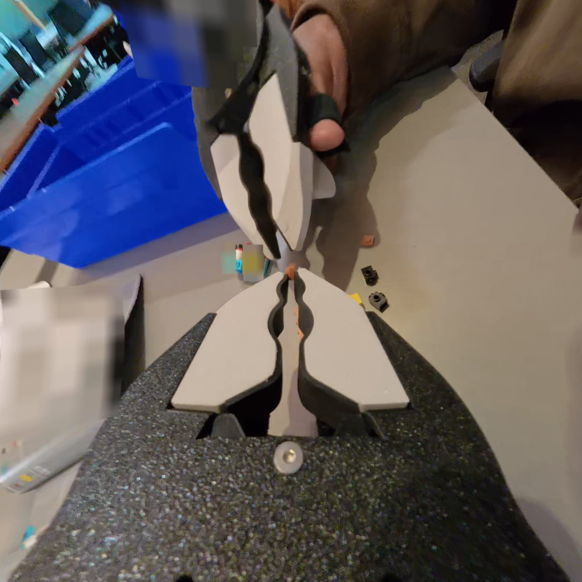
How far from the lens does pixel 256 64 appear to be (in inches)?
5.33

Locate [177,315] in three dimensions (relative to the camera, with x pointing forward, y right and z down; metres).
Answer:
(0.240, -0.112, 0.024)

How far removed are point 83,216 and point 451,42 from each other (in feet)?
1.306

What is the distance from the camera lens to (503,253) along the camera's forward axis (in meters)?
0.155

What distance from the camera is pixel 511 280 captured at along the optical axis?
0.148 m

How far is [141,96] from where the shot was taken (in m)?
0.330

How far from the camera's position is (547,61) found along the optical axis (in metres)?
0.161

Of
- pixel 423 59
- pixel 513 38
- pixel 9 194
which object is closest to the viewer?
pixel 513 38

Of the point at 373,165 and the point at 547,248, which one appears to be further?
the point at 373,165

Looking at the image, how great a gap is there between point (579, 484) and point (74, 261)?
1.611 feet

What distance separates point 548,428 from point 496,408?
20 millimetres

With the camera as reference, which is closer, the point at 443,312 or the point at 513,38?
the point at 443,312

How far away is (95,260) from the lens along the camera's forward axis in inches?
13.18

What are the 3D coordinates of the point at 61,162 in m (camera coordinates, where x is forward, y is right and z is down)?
(0.367, -0.344, -0.194)

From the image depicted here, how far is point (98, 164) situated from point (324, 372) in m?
0.252

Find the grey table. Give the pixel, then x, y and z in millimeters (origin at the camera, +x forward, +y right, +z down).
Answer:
[456,252], at (166, 113, -27)

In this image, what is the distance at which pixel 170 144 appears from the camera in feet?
0.641

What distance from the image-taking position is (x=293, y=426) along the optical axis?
15.9cm

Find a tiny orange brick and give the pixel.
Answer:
[291,271]
